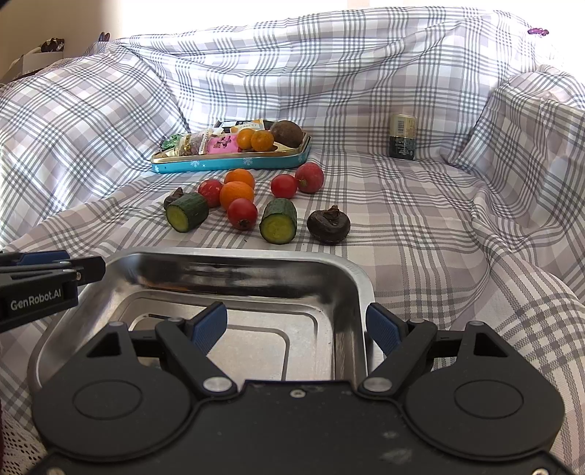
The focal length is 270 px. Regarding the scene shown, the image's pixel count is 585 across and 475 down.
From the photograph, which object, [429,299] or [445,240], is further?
[445,240]

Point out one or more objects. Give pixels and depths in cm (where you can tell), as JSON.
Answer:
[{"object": "dark jar", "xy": [402, 136], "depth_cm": 48.7}, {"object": "blue tin", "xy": [234, 163]}, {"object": "empty steel tray", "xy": [351, 278], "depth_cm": 19.9}, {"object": "brown fruit", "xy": [287, 133], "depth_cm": 44.7}]

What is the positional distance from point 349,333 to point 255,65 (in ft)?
1.97

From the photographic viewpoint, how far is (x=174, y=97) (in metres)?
0.57

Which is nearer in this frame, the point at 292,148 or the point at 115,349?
the point at 115,349

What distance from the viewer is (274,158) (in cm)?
41.9

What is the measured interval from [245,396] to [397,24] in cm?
64.9

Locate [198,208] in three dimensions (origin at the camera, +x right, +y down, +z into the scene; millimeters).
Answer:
(-109, -35, 279)

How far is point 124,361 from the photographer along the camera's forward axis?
5.6 centimetres

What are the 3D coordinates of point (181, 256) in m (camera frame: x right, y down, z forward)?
(-0.104, 0.013, 0.224)

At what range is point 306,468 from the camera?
1.35 inches

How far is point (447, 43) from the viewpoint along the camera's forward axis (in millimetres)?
372

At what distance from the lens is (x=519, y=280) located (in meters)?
0.13

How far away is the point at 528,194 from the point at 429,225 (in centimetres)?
18.3

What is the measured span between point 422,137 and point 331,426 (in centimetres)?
57.9

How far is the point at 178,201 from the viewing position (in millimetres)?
271

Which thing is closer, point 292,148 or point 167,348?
point 167,348

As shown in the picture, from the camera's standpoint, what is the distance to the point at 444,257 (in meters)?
0.24
